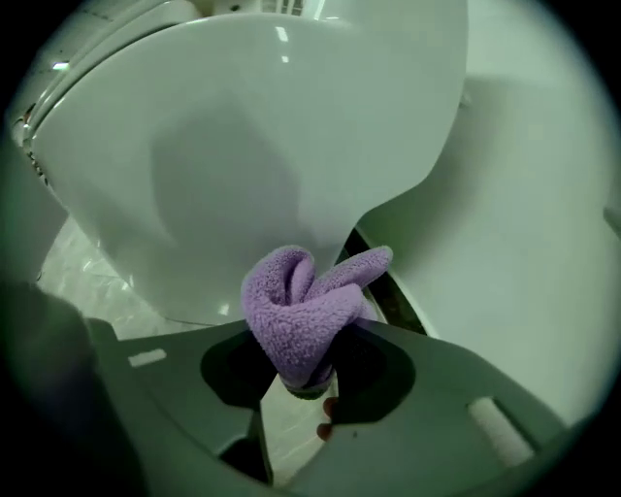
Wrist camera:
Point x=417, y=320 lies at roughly 9.2 in from the camera.
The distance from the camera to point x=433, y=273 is 8.5 in.
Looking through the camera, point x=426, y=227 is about 9.0 in away.
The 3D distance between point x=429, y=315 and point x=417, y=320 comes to 1.1 in.
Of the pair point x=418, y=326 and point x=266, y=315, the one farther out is point x=418, y=326.
